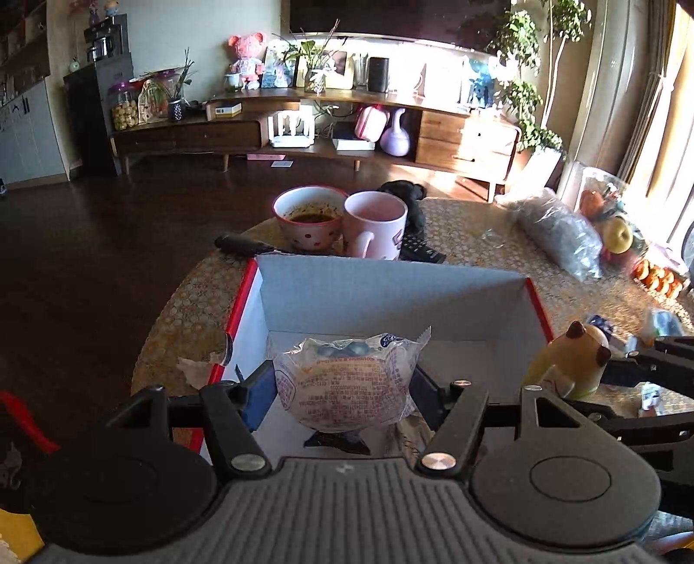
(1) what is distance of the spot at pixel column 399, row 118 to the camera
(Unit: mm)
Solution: The spot at pixel column 399, row 118 sits about 1509 millimetres away.
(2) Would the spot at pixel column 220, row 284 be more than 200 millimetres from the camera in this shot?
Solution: yes
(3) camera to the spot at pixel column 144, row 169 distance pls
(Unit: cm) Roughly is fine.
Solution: 193 centimetres or so.
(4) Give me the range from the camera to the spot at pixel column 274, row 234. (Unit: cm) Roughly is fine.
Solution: The spot at pixel column 274, row 234 sits about 51 centimetres away.
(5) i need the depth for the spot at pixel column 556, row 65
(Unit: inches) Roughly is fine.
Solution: About 45 inches.
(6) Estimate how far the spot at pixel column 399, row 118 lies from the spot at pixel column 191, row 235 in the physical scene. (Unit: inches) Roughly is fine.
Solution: It's about 47 inches.
